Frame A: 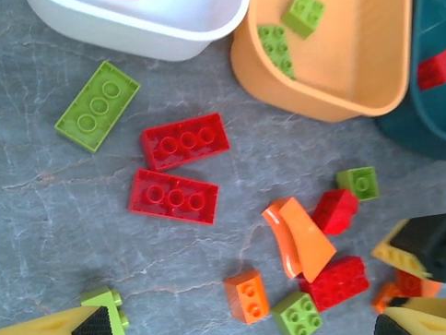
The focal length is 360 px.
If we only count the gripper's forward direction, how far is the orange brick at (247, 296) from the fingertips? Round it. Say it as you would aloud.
fourteen centimetres

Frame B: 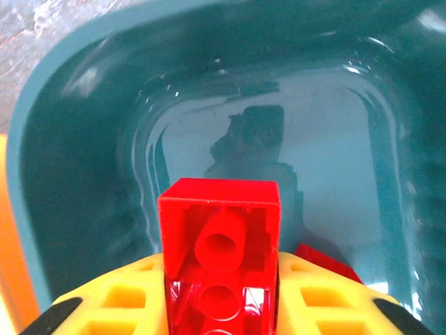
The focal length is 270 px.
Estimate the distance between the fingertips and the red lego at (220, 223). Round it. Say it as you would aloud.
three centimetres

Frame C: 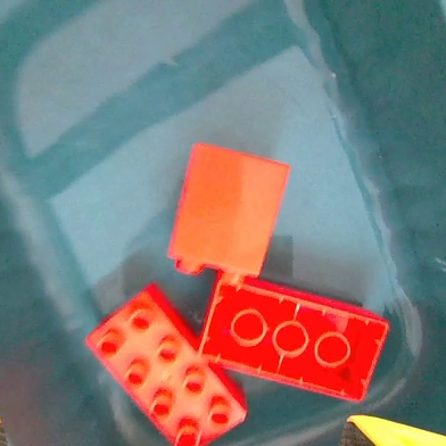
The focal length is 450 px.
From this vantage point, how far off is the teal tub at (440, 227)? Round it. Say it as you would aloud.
fourteen centimetres

